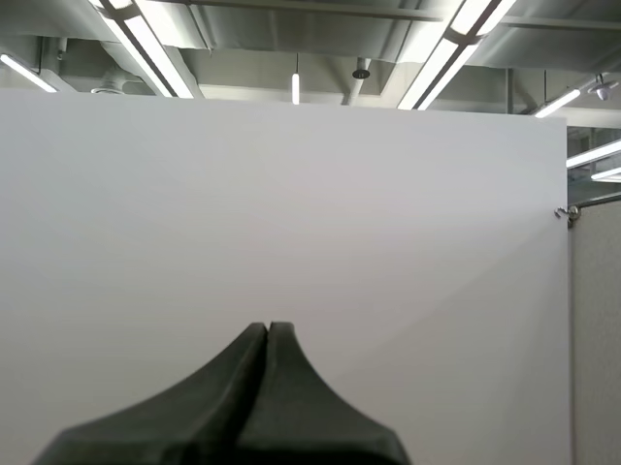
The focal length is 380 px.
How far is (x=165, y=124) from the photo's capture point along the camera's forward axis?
1.851ft

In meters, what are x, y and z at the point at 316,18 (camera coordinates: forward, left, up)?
(2.354, -0.025, 1.375)

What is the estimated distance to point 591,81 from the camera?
9.451 feet

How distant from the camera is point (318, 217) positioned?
1.859ft

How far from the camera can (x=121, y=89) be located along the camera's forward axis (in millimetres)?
3616

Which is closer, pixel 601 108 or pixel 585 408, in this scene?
pixel 585 408

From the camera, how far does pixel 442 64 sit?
2.455 metres

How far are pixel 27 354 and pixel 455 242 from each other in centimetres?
66.1

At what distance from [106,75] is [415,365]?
13.241ft

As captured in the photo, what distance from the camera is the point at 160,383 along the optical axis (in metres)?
0.554

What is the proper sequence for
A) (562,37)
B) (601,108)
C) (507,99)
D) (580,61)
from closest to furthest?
(562,37) < (580,61) < (601,108) < (507,99)

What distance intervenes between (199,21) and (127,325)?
248.3cm

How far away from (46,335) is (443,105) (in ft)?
13.743

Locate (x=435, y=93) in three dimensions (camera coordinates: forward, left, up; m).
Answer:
(2.958, -0.967, 1.133)

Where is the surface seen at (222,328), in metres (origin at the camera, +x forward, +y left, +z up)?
(0.559, 0.134, -0.138)

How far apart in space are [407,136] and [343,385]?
0.390 metres

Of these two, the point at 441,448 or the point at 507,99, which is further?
the point at 507,99

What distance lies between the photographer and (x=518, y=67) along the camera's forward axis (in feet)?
8.442

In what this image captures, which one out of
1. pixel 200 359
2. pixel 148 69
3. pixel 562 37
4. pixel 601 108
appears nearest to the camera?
pixel 200 359

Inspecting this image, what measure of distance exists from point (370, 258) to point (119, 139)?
1.371 ft

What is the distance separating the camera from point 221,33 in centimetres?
256.5

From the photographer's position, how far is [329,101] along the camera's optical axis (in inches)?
158.47

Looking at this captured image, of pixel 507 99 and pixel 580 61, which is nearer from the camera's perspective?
pixel 580 61
